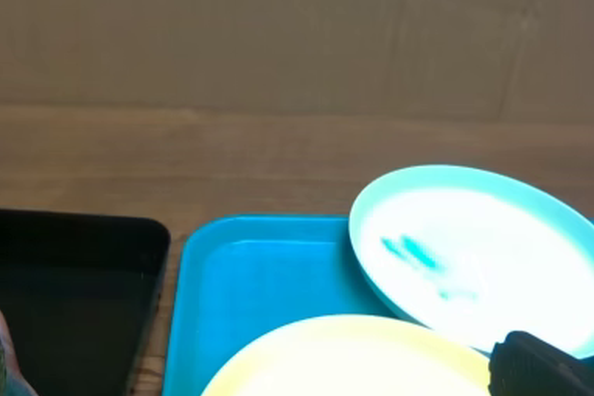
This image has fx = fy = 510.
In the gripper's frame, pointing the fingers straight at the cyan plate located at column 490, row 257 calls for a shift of 179 millimetres to the right and 148 millimetres down.
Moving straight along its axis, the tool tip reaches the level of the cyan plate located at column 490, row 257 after 240 millimetres.
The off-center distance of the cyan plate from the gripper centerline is 179 millimetres to the right.
